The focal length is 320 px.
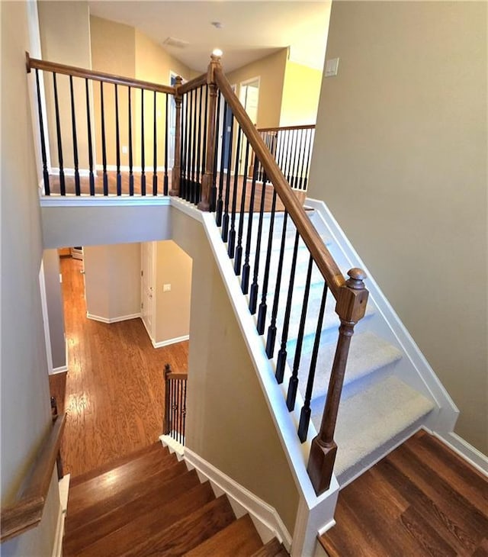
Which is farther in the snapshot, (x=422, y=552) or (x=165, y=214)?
(x=165, y=214)

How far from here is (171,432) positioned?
12.6 ft

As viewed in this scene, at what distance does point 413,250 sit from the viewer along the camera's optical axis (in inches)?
82.0

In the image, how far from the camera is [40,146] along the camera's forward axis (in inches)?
111

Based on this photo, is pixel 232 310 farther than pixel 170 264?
No

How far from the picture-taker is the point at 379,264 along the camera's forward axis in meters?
2.32

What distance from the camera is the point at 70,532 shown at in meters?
1.95

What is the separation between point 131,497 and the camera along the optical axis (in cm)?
232

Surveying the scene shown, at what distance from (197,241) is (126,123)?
178 inches

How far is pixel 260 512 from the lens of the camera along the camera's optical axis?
1.70 m

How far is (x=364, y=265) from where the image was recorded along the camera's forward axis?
2.44m

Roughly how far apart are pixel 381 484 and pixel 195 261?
70.2 inches

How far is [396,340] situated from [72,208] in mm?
2586

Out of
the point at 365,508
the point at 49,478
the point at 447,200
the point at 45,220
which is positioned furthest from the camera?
the point at 45,220

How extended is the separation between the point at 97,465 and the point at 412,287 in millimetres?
3700

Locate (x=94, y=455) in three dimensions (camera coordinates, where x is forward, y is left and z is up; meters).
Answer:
(3.65, 1.72, -2.05)

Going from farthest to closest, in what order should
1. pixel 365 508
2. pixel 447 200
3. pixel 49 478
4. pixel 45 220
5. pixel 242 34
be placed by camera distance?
pixel 242 34
pixel 45 220
pixel 447 200
pixel 365 508
pixel 49 478

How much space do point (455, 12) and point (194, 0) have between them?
3748 millimetres

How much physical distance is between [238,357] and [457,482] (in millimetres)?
1336

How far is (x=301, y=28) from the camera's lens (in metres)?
4.84

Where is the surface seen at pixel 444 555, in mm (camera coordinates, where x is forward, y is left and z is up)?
(1353, -859, -1186)

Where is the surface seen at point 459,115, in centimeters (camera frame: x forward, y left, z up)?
(182, -124, 94)
